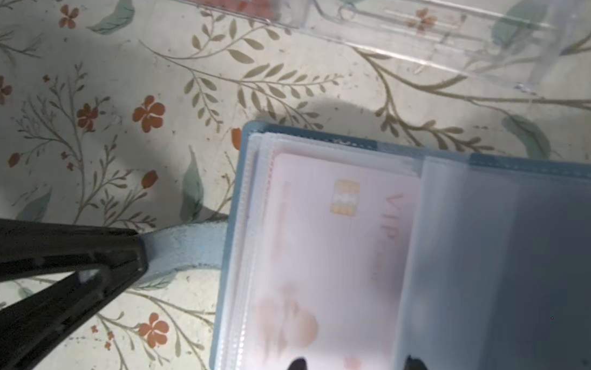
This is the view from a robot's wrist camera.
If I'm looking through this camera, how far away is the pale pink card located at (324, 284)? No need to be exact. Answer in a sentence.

It's roughly 129 mm from the lens.

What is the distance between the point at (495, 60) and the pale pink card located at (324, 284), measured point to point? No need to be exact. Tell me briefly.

103 mm

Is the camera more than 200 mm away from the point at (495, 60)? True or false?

False.

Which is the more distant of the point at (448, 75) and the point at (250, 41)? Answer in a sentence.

My answer is the point at (250, 41).

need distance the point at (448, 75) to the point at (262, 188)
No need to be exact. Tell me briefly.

Just about 84 mm.

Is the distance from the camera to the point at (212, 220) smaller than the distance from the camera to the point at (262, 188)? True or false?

False.

